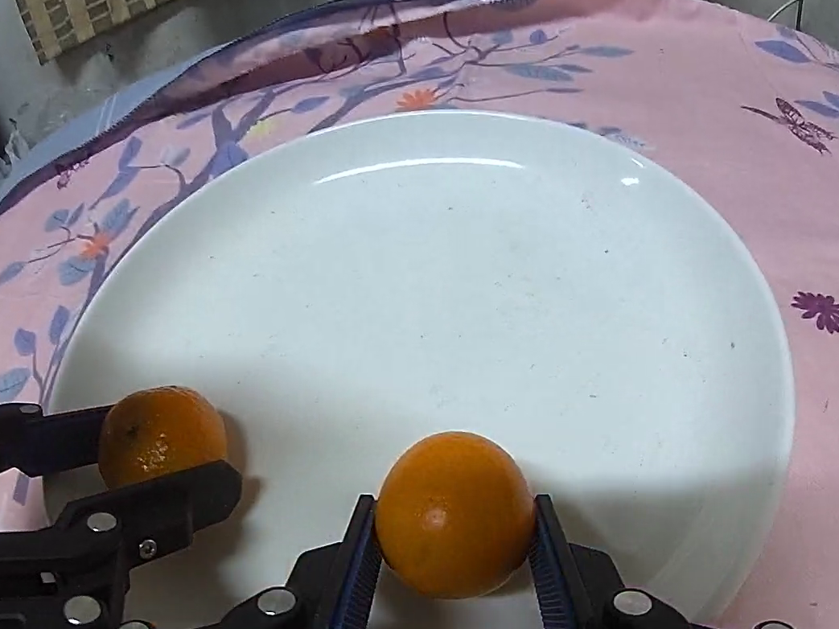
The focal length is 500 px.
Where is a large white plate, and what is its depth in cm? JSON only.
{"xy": [379, 285], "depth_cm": 19.1}
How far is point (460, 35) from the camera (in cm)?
35.3
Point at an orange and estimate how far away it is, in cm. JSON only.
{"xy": [454, 503], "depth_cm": 9.9}
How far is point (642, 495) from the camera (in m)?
0.132
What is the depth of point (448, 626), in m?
0.117
